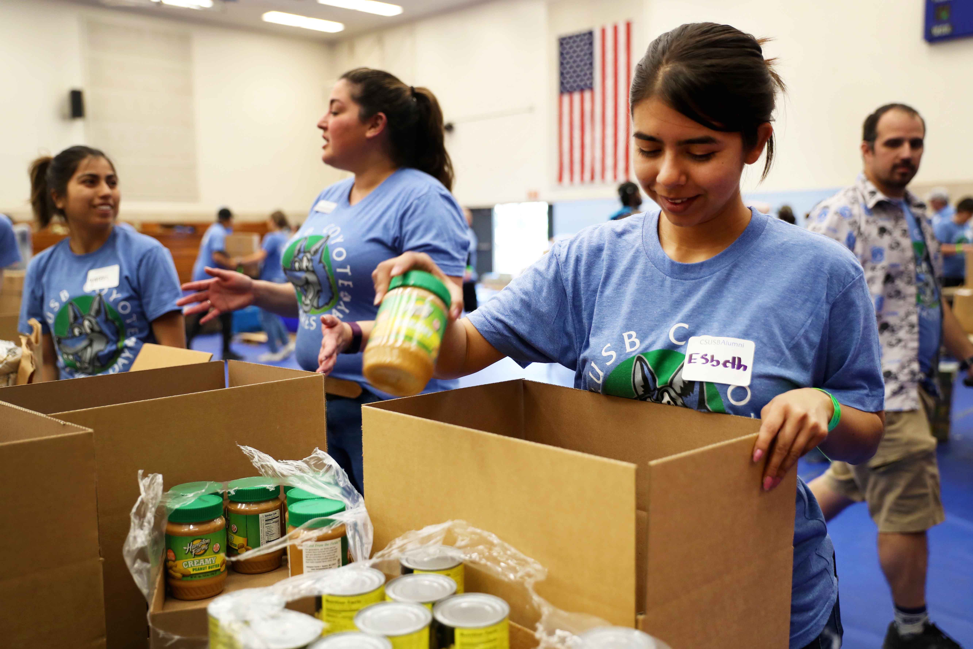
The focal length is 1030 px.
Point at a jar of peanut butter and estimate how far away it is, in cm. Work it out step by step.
Pixel: (407, 334)
Opposite edges: (389, 393), (426, 272)
Apparent size = sqrt((426 - 389)**2 + (393 - 272)**2) = 127 px
True size ~ 13.1 cm
Depth = focal length * true size / apparent size = 1030 * 13.1 / 127 = 106.2 cm
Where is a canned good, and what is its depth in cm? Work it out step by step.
Pixel: (348, 596)
Opposite edges: (321, 620), (381, 570)
Apparent size = sqrt((381 - 321)**2 + (620 - 570)**2) = 78 px
True size ~ 7.3 cm
Depth = focal length * true size / apparent size = 1030 * 7.3 / 78 = 96.4 cm
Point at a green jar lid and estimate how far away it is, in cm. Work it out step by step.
Pixel: (422, 283)
Opposite edges: (392, 277), (449, 292)
Apparent size = sqrt((449 - 392)**2 + (292 - 277)**2) = 59 px
True size ~ 6.3 cm
Depth = focal length * true size / apparent size = 1030 * 6.3 / 59 = 110.0 cm
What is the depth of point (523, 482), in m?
0.993
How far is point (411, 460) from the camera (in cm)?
111.2
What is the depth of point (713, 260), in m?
1.317
